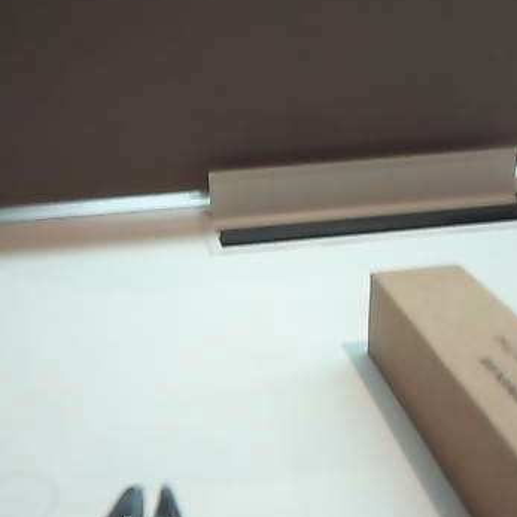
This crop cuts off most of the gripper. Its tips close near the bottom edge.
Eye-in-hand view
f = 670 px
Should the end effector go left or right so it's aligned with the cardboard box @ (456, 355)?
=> right
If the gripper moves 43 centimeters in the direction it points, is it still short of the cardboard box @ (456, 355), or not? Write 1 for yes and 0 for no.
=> 0
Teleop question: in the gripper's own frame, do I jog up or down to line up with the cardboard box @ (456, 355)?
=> down
